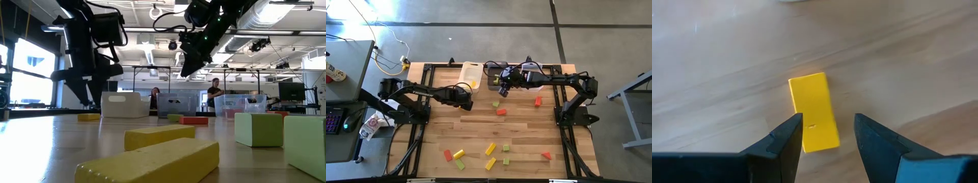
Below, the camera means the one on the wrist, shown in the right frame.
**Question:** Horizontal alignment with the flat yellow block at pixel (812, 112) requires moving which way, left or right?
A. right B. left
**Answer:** B.

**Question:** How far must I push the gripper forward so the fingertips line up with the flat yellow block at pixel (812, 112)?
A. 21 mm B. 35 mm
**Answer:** A.

